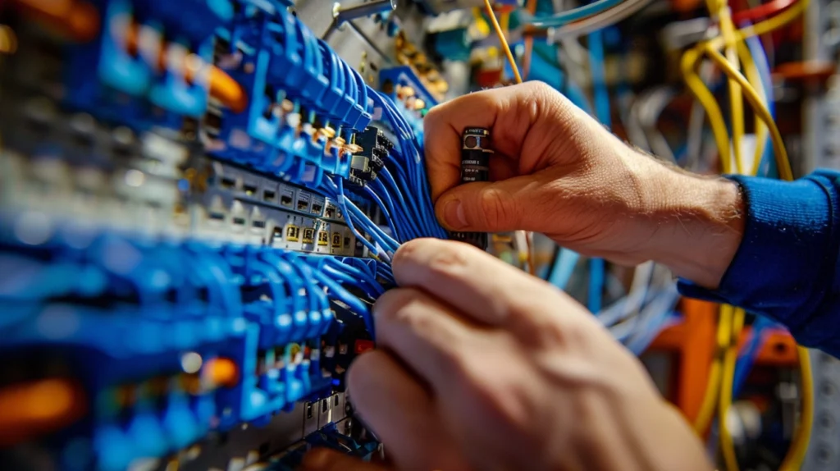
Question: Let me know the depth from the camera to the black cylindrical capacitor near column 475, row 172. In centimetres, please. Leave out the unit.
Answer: 26

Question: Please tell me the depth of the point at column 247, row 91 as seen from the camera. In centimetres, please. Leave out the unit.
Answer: 17

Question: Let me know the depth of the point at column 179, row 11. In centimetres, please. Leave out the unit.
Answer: 15

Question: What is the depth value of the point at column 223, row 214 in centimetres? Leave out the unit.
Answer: 19

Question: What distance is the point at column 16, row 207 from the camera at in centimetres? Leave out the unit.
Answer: 14

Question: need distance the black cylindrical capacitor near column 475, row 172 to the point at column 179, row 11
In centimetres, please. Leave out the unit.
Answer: 16

